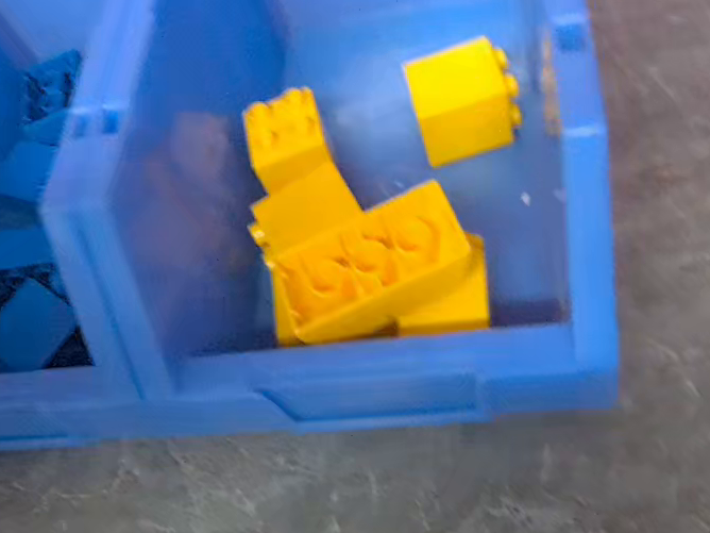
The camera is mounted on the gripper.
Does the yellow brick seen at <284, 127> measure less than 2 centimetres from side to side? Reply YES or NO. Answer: NO
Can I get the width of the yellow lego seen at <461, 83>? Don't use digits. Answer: Four centimetres
